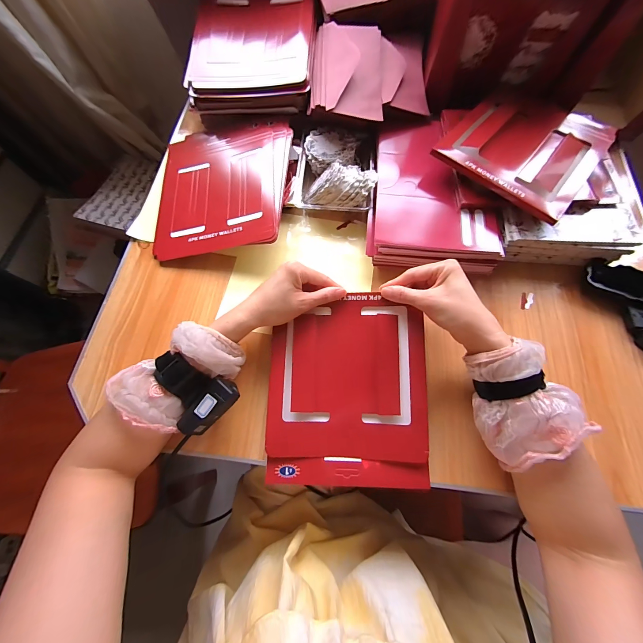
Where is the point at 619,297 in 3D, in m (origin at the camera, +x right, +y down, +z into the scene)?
(0.427, -0.034, 0.400)

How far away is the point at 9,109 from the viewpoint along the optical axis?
79.4cm

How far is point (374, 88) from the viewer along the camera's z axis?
0.456 meters

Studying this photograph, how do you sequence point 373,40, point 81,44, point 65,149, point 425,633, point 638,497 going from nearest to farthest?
point 425,633, point 638,497, point 373,40, point 81,44, point 65,149

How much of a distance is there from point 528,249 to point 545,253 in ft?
0.106

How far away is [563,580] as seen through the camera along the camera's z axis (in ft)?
0.881

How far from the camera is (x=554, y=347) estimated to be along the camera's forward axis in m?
0.397

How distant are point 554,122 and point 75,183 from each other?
1.381 meters

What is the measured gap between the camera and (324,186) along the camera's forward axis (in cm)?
42.5

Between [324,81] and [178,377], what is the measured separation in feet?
1.601

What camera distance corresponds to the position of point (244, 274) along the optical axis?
0.436 m

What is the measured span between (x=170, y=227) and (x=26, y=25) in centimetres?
55.7

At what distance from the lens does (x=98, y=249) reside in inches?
40.97

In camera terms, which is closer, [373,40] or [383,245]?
[383,245]

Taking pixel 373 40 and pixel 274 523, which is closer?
pixel 274 523

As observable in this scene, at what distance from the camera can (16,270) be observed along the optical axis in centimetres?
86.7

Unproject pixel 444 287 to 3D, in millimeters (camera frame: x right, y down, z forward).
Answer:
(141, -39, 319)

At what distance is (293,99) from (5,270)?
99.3cm

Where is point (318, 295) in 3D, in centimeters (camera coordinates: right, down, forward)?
(-0.4, -3.3, 35.5)

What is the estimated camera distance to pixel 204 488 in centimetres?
94.9

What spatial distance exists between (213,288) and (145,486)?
1.554 feet

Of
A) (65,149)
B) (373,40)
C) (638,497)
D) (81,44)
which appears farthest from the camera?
(65,149)

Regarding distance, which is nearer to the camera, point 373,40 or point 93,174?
point 373,40
